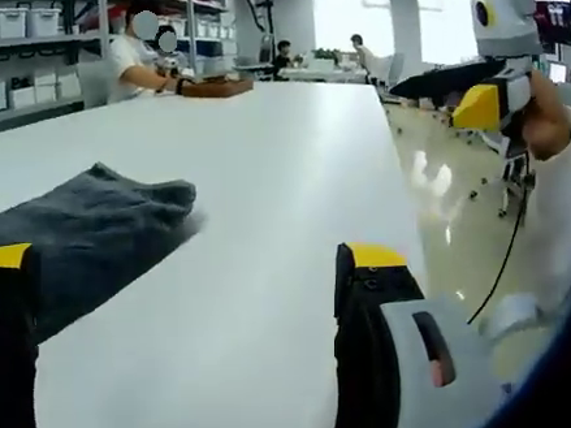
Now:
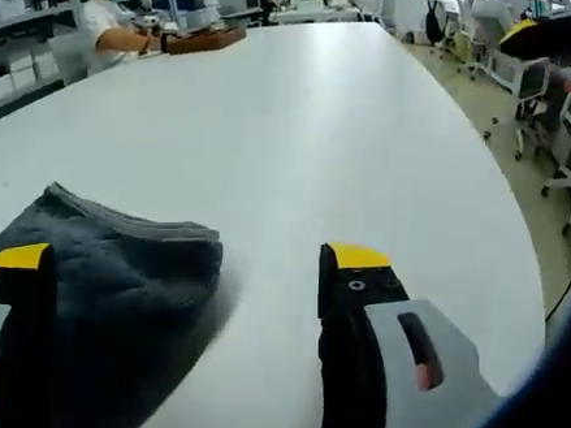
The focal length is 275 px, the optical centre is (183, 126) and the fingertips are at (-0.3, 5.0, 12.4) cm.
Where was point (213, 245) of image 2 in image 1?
[189, 190]
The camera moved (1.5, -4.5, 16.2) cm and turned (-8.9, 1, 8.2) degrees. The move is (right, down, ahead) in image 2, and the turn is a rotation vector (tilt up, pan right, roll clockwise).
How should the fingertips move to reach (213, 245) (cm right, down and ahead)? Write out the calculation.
Same point in image 1: (189, 190)
Lens distortion: small
With the camera's turn undone = (189, 190) rotated by (8.9, -1, -8.2) degrees = (190, 145)
Shift in y = 145 - 245 = -100 px
Pixels from centre = 145 - 126 = 19 px
Depth = (focal length * move down - pixels from centre * move ahead) / shift = (275 * (-4.5) - 19 * 16.2) / (-100) = (-1237.5 - 307.8) / (-100) = -1545.3 / (-100) = 15.5 cm
Right of the camera ~ 1.8 cm
Down from the camera ~ 7.2 cm
From the fingertips = (right, down, depth) - fingertips = (1.8, 7.2, 15.5) - (-0.3, 5.0, 12.4) = (2.1, 2.2, 3.1) cm
If I closed now, would that point be between the fingertips? no
